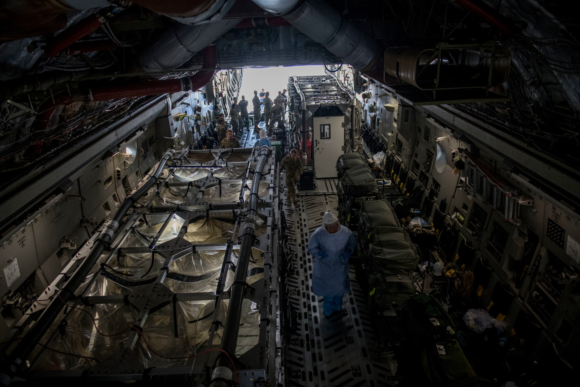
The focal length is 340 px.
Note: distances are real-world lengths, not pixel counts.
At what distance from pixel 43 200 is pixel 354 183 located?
4766 millimetres

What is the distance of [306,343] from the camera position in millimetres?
4637

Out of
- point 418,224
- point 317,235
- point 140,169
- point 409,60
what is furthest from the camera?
point 140,169

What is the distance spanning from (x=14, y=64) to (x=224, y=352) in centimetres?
303

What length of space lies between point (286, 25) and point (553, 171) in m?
3.81

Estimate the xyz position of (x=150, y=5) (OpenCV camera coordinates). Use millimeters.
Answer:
(-839, -1125, 2025)

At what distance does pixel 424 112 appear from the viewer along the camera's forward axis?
689 cm

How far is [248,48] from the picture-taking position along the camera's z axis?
5828 mm

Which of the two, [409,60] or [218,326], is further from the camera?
[409,60]

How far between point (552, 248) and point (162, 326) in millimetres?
4347

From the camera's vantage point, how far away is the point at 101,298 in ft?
10.9

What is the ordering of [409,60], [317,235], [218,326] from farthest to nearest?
[317,235]
[409,60]
[218,326]

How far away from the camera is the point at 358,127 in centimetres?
932

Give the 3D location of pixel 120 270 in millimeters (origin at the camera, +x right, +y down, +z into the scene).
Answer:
(-1947, 888, 3887)

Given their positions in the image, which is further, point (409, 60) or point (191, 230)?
point (191, 230)

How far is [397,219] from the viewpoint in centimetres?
507

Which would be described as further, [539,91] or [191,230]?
[191,230]

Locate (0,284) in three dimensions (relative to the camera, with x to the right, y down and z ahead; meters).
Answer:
(-3.20, 1.00, 3.73)

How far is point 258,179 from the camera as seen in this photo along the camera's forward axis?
535cm

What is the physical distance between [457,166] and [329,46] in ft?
10.1

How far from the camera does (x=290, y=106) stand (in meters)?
10.8

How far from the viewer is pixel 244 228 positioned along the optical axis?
4086mm

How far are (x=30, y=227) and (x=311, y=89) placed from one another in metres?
8.44
